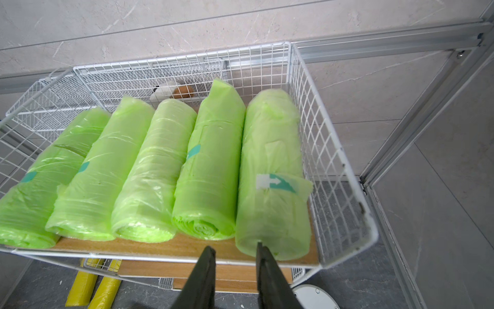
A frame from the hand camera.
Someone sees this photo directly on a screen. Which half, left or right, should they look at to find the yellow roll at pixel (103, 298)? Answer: left
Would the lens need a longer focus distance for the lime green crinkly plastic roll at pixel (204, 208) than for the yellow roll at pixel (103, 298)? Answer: no
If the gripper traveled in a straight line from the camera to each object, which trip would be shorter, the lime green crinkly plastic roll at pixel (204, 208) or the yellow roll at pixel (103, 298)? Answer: the lime green crinkly plastic roll
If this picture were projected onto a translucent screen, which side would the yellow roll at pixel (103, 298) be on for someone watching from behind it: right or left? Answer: right
